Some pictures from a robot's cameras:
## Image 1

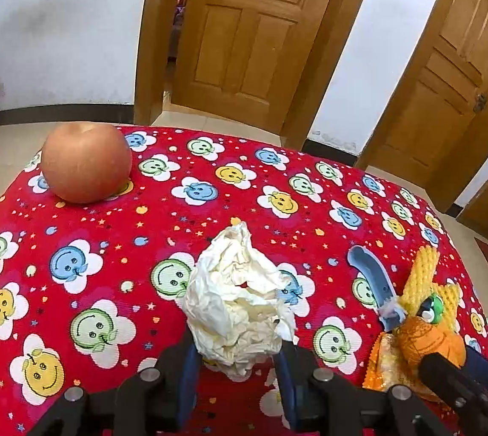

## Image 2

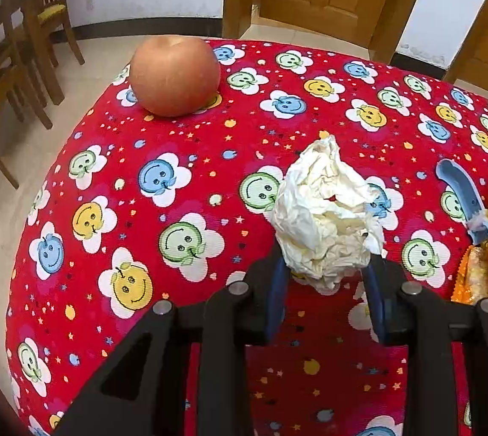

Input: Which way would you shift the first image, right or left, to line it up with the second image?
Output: right
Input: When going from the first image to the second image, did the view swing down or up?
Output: down
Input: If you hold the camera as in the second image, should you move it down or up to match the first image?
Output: up
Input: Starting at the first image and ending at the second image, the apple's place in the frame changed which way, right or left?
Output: right
